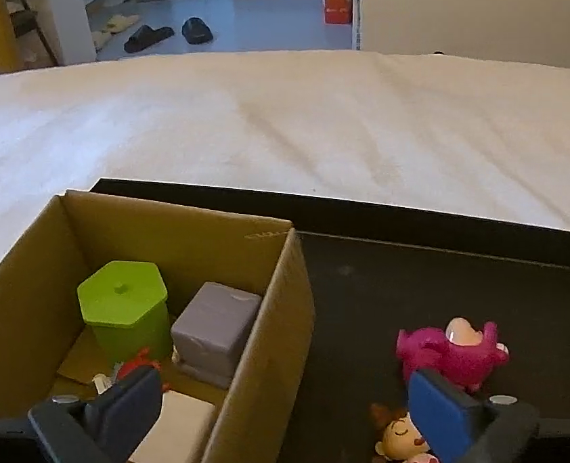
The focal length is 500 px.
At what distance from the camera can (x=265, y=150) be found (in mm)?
520

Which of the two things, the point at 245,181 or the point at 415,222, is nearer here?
the point at 415,222

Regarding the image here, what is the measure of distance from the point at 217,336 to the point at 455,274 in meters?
0.185

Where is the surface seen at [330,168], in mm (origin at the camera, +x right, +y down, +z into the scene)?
(44, -61, 485)

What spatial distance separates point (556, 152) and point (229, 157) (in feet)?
1.136

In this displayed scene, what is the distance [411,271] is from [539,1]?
1458mm

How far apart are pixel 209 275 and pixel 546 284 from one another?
24.3 centimetres

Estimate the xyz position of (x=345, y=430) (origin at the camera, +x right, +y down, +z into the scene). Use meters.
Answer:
(0.035, 0.115, 0.275)

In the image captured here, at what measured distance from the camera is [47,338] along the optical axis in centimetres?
29.1

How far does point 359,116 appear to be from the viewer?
0.559 meters

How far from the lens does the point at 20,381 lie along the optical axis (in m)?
0.267

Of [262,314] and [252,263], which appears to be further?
[252,263]

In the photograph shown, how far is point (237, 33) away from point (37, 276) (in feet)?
6.984

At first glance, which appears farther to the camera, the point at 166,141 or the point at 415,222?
the point at 166,141

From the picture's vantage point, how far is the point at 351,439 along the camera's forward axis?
27.0 centimetres

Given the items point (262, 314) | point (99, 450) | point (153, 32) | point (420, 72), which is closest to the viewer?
point (99, 450)

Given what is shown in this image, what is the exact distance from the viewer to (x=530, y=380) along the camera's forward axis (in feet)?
0.933

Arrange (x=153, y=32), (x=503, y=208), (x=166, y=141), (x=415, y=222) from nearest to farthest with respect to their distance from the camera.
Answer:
1. (x=415, y=222)
2. (x=503, y=208)
3. (x=166, y=141)
4. (x=153, y=32)

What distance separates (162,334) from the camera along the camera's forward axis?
29.2cm

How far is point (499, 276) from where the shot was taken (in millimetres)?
350

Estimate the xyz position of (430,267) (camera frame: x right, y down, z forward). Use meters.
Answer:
(0.108, 0.026, 0.364)

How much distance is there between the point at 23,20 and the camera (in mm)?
1502

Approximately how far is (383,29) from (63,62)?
1.206 m
